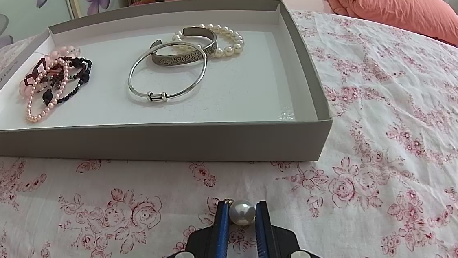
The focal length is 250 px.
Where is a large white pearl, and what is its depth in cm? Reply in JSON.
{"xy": [241, 212], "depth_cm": 11.7}
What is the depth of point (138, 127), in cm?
12.1
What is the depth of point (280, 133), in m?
0.127
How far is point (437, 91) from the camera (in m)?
0.205
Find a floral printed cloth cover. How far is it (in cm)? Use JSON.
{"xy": [433, 184], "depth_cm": 13.7}
